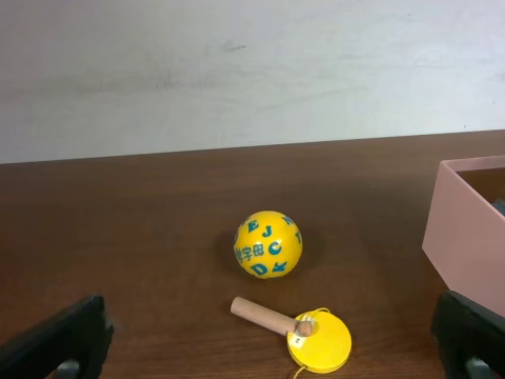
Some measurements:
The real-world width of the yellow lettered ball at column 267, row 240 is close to 0.067 meters.
